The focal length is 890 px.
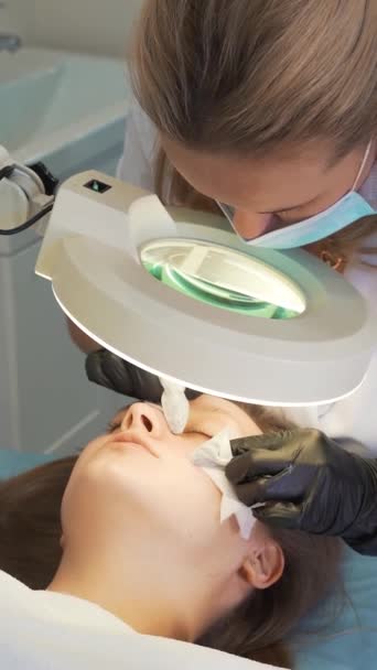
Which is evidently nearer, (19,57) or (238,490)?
(238,490)

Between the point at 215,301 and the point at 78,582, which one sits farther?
the point at 78,582

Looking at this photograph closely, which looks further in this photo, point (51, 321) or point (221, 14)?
point (51, 321)

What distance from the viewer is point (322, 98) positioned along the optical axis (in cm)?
77

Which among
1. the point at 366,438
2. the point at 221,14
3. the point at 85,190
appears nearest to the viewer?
the point at 221,14

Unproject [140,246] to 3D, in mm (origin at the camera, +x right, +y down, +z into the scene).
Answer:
(-48, -89, 893)

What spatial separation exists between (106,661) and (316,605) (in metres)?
0.51

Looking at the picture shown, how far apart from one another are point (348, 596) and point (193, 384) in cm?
90

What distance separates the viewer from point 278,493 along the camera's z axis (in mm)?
1115

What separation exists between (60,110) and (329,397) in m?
1.72

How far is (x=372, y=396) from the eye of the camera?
1.27m

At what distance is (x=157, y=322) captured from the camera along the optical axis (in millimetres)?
741

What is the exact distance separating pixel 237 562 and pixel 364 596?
0.28 metres

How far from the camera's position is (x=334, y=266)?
1138 millimetres

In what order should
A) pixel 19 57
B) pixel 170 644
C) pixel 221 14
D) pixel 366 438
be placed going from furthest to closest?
pixel 19 57, pixel 366 438, pixel 170 644, pixel 221 14

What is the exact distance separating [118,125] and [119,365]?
84 cm

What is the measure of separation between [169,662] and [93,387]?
1.37m

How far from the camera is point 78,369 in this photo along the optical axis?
7.63 ft

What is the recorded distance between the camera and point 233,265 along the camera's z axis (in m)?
0.95

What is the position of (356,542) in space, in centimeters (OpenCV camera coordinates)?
(24, 30, 127)

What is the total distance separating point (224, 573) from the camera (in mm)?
1348

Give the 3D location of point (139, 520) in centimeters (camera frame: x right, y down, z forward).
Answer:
(-7, 27, 130)

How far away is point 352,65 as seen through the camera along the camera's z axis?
77cm
